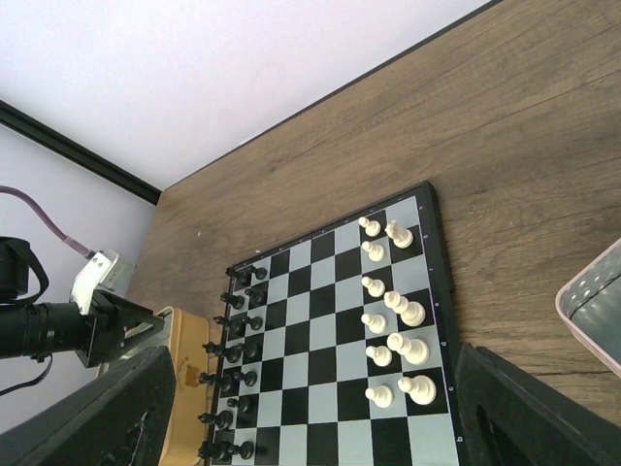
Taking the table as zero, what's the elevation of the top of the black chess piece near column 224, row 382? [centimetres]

about 5.2 cm

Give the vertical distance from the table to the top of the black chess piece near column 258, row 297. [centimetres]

about 3.5 cm

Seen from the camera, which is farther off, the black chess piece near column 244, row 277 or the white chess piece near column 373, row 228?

the black chess piece

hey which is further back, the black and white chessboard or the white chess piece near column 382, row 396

the black and white chessboard

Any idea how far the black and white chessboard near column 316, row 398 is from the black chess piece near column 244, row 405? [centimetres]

about 9.0 cm

